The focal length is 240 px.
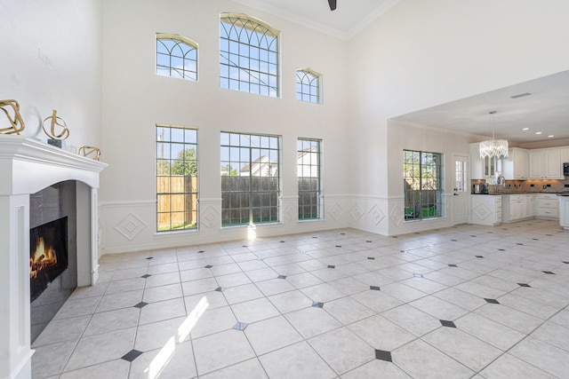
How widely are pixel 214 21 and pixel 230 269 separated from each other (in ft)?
17.9

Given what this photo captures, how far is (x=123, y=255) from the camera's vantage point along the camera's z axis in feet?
15.0

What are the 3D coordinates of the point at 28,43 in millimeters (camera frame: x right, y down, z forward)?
(-2199, -1262, 2064)

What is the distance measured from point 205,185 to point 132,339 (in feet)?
11.9

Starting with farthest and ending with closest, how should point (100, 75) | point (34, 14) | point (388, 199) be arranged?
point (388, 199) → point (100, 75) → point (34, 14)

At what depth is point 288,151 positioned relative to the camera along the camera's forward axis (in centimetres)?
640

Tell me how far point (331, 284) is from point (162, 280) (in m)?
2.37

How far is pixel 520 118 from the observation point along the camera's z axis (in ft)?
19.5

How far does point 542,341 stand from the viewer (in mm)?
2041

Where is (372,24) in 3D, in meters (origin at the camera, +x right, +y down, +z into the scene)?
(2.37, -4.44, 6.44)

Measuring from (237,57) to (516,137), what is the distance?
9.58m

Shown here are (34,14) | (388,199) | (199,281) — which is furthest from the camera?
(388,199)

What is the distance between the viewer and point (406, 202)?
21.8 ft

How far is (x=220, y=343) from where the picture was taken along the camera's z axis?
2.04m

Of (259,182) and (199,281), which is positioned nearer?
(199,281)

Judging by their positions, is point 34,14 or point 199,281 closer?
point 34,14

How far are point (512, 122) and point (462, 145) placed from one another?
1468 millimetres

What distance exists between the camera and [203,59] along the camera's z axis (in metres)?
5.40

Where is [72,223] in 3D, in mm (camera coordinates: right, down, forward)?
(-2701, 430, 3057)

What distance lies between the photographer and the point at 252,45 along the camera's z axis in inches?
243

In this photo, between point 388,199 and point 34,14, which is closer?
point 34,14

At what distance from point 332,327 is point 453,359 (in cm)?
94

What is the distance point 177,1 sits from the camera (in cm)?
517
